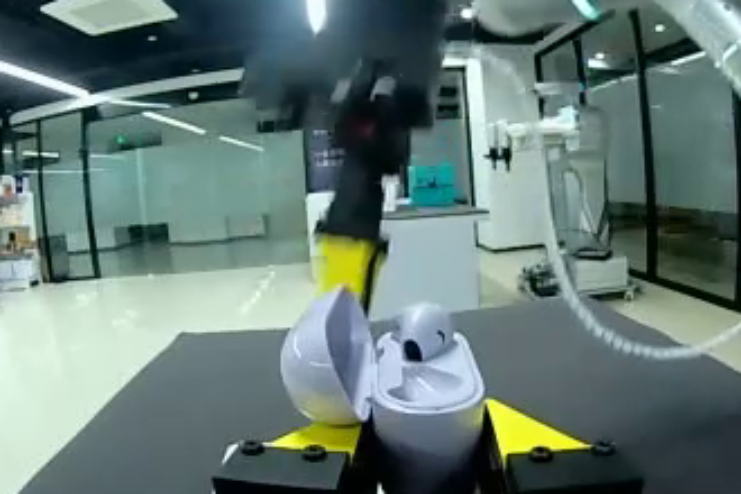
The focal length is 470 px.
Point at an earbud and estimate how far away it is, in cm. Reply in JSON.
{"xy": [423, 326], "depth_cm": 12.8}
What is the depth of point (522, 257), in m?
4.42
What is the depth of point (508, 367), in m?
0.51
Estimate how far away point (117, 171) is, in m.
4.39
